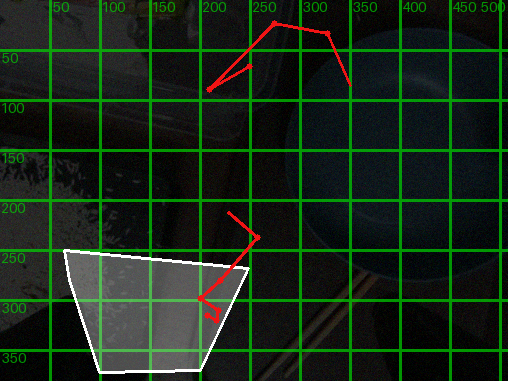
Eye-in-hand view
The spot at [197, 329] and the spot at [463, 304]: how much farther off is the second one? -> 5.3cm
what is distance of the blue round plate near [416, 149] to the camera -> 33.5cm
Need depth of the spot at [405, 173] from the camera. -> 33.5cm
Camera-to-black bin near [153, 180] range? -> 30.1cm
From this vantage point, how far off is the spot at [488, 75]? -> 30.7cm
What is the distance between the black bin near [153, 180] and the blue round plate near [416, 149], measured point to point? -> 24.7cm
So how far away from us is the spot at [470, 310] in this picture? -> 35.9cm
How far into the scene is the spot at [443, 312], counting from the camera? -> 35.3cm
